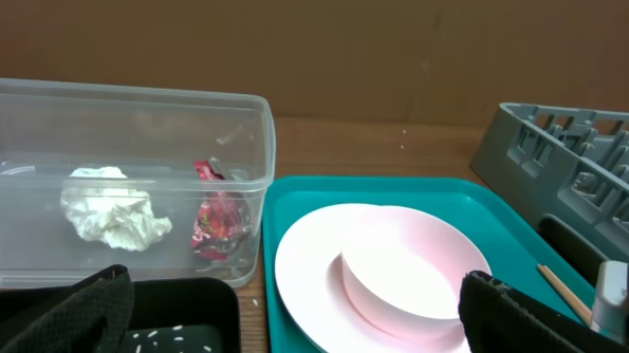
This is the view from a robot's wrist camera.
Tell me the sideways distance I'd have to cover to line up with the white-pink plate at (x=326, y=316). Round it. Something like 2 centimeters to the right.
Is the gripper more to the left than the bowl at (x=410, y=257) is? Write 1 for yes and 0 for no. 1
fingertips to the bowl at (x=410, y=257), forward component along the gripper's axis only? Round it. 18 centimeters in the pointing direction.
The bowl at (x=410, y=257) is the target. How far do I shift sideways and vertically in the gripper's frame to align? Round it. Go 11 centimeters to the right and 15 centimeters down.
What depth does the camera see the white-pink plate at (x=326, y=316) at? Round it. That's 26 centimeters.
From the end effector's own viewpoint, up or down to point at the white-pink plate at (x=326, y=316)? Should be down.
